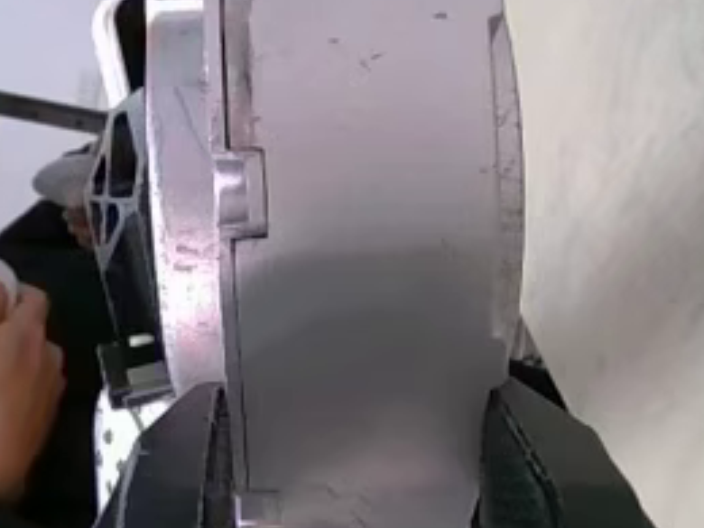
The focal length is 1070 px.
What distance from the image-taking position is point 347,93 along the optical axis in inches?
3.74

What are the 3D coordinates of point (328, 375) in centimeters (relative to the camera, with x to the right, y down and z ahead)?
(-0.2, 1.0, 9.9)

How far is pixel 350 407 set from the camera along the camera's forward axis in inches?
3.99

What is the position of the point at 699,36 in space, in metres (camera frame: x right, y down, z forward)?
(0.098, -0.065, 0.317)

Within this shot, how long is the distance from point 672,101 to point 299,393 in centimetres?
25.4

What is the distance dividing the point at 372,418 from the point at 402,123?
0.028 m

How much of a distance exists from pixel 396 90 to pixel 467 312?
0.021m

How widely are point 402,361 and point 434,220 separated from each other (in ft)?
0.044

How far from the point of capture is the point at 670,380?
309mm

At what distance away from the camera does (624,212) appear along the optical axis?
13.70 inches

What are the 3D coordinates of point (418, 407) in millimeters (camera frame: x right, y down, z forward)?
(6, 13, 101)

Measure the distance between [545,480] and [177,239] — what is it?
39mm

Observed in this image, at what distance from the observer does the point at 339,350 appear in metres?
0.098

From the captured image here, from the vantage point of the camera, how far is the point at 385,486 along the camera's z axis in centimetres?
10.7

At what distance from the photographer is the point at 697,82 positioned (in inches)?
12.42

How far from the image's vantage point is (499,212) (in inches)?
3.75

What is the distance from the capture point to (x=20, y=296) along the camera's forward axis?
614 mm
